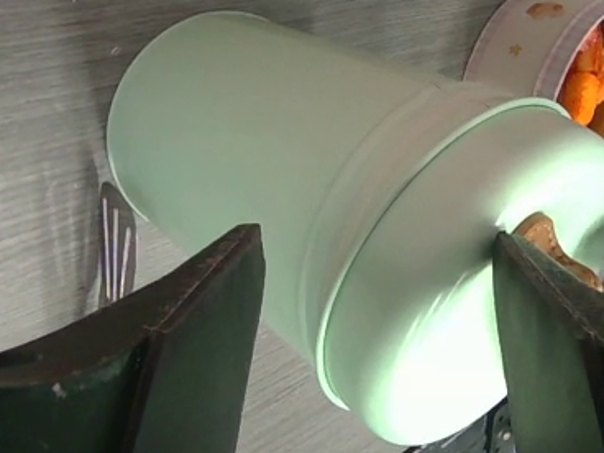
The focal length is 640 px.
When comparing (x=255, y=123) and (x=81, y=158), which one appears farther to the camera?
(x=81, y=158)

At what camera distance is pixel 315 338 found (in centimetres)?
16.6

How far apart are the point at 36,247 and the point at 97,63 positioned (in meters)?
0.078

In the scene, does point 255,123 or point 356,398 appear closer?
point 356,398

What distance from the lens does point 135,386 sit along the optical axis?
0.077 meters

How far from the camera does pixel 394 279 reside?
150 millimetres

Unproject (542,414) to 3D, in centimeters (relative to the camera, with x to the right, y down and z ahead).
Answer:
(3.7, 2.9, 9.9)

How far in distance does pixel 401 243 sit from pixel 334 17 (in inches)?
7.60

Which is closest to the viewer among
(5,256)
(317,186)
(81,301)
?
(317,186)

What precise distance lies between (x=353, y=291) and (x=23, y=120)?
15.8cm

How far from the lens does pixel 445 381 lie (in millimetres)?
168

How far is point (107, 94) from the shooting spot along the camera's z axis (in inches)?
10.36

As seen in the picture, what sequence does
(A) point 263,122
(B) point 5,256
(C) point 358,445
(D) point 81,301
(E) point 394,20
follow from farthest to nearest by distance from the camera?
(C) point 358,445 > (E) point 394,20 > (D) point 81,301 > (B) point 5,256 > (A) point 263,122

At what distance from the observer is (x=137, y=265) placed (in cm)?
30.5

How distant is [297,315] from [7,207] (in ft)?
0.473

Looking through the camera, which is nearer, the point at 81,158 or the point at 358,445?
the point at 81,158

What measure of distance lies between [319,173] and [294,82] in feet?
0.138

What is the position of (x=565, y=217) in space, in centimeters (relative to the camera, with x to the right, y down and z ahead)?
(6.9, -0.2, 16.2)

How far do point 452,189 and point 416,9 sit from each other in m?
0.221

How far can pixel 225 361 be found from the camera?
0.386ft

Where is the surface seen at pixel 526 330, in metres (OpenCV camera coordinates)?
(0.038, 0.018, 0.108)

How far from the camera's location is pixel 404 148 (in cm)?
15.8

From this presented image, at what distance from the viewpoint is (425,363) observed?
6.24 inches
